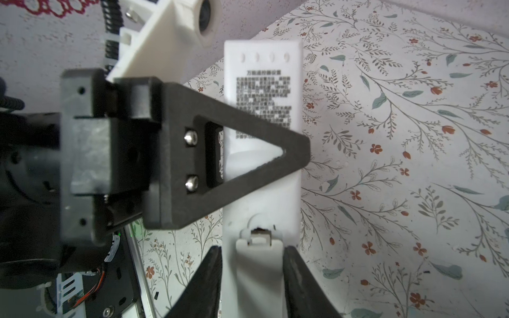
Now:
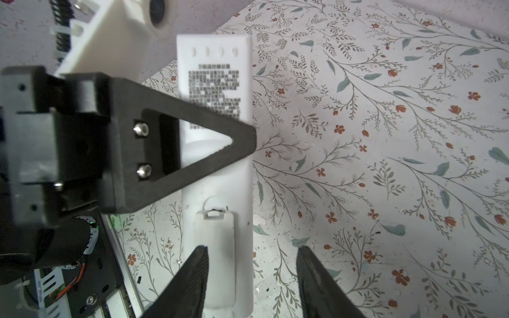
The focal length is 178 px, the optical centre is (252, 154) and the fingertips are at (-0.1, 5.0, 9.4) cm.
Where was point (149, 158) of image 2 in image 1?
[197, 169]
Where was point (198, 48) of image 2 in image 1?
[247, 54]
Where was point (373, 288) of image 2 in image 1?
out of view
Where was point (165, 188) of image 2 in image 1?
[213, 203]
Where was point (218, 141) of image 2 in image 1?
[266, 152]
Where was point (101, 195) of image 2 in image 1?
[147, 209]
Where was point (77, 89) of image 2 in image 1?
[132, 94]
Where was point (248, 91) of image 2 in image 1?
[299, 99]
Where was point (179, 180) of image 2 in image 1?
[227, 194]
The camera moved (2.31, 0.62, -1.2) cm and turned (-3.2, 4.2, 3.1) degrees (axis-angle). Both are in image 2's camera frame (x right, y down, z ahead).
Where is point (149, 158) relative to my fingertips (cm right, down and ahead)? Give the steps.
Same point in image 1: (197, 169)
Lens distortion: small
Corrected for the turn = (197, 169) rotated by (3.2, -4.2, -3.1) degrees = (183, 163)
Disparity in x = 183 − 149 = 34 px
Pixels from centre = 183 − 252 = -69 px
Depth = (focal length × move right − pixels from centre × move ahead) ÷ disparity = (178 × 2.31 − (-69) × (-1.2)) ÷ 34 = (411.18 − 82.8) ÷ 34 = 328.38 ÷ 34 = 9.7 cm
Right of the camera = (x − centre x) × depth ÷ focal length = (149 − 252) × 9.7 ÷ 178 = -5.6 cm
Down from the camera = (y − centre y) × depth ÷ focal length = (158 − 154) × 9.7 ÷ 178 = 0.2 cm
From the fingertips = (right, down, depth) − fingertips = (-5.6, 0.2, 9.7) − (-0.1, 5.0, 9.4) = (-5.5, -4.8, 0.3) cm
Between the fingers? no
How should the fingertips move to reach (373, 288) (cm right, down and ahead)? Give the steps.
Same point in image 1: out of view, so can't triangulate
Depth by eye ≈ 20.9 cm
Right of the camera ≈ 14.2 cm
Down from the camera ≈ 14.9 cm
From the fingertips = (right, down, depth) − fingertips = (14.2, 14.9, 20.9) − (-0.1, 5.0, 9.4) = (14.3, 9.9, 11.5) cm
Between the fingers? no
